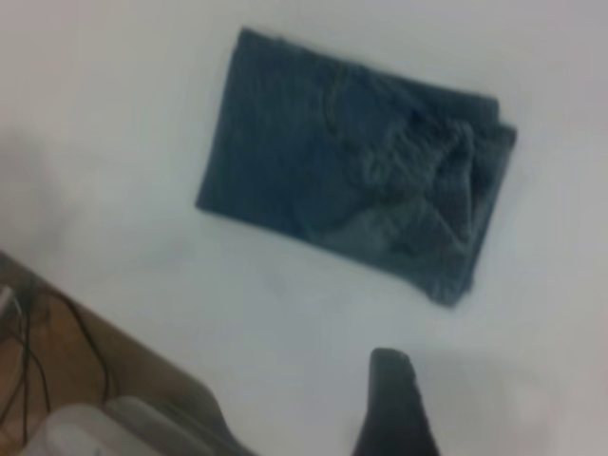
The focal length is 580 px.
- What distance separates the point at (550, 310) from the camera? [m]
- Approximately 0.499 meters
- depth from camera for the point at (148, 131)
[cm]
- Approximately 56.8 centimeters
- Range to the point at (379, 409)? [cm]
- Approximately 9.7 centimeters
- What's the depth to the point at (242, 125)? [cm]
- Approximately 54.5 centimeters
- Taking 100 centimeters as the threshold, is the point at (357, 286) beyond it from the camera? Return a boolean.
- False
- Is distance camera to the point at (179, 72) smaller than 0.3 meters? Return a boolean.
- False
